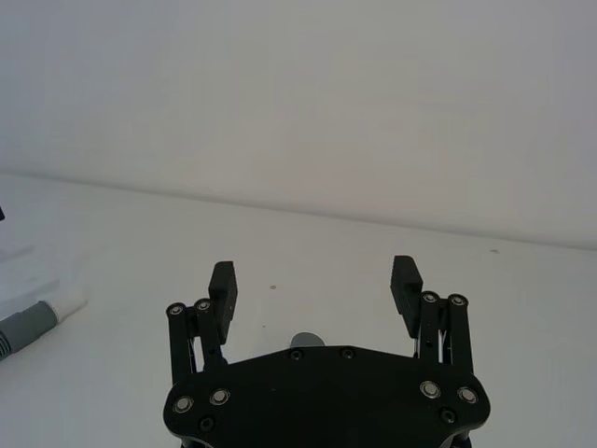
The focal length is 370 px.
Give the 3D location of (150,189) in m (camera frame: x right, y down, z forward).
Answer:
(-0.211, -0.049, 0.516)

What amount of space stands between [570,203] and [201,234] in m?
0.39

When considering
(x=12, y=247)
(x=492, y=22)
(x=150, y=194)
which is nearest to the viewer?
(x=492, y=22)

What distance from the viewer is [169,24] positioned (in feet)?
1.26

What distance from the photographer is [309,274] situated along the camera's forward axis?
0.36m

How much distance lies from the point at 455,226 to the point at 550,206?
0.10m

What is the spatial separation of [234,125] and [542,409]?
0.38 m

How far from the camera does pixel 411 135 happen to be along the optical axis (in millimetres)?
382

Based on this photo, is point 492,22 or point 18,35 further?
point 18,35

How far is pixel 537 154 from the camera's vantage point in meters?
0.36

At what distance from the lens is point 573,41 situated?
12.16 inches

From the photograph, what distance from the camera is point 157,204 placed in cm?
48.1

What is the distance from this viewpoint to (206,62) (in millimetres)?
394

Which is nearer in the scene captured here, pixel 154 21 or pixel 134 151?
pixel 154 21

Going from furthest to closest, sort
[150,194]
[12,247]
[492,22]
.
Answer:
[150,194] → [12,247] → [492,22]

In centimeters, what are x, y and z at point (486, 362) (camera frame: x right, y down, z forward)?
(13.7, 10.2, 26.7)

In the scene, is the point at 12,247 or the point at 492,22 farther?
the point at 12,247

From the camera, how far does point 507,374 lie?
0.845 ft

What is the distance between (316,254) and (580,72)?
29.1 centimetres

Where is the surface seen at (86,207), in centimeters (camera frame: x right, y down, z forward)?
(-27.8, -2.1, 47.3)

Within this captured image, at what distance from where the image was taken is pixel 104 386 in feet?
0.84

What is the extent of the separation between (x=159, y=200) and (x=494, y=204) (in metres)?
0.41
